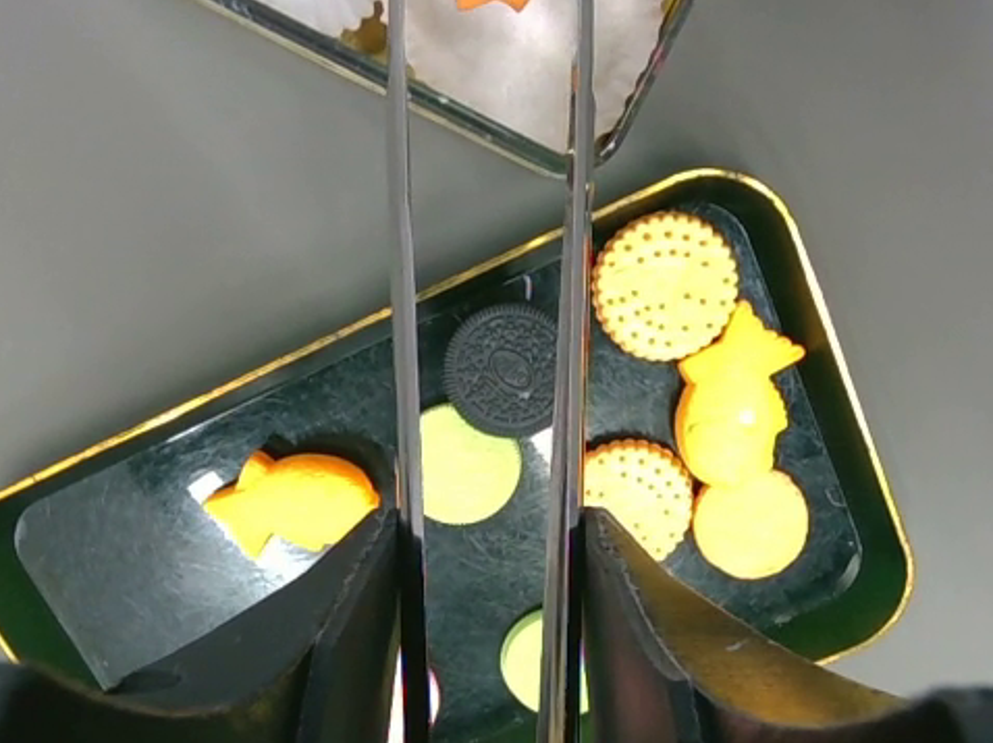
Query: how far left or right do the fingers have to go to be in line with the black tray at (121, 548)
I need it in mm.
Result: Probably 141 mm left.
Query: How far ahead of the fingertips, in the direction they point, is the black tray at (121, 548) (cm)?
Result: The black tray at (121, 548): 8.1 cm.
